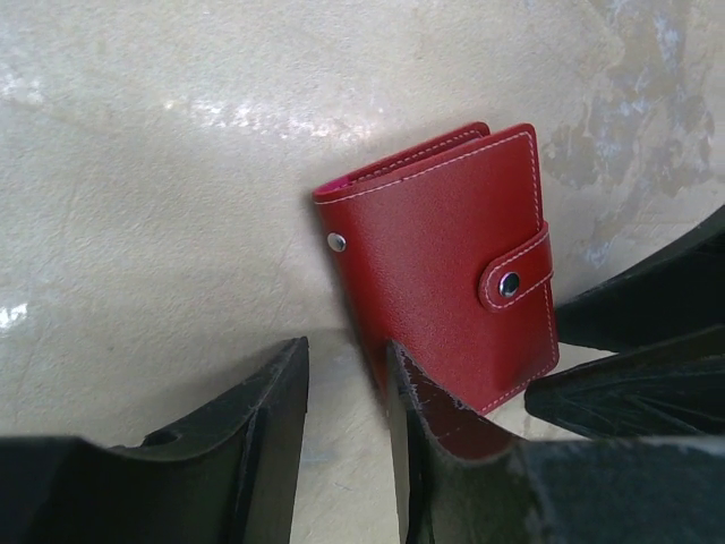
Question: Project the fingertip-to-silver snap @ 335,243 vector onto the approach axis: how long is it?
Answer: Approximately 0.018 metres.

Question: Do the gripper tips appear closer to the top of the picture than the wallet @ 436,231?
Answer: No.

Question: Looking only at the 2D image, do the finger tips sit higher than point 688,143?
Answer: No.

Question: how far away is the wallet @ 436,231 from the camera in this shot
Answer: About 0.143 metres from the camera.

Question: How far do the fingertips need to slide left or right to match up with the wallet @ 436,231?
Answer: Probably 0.030 metres right.

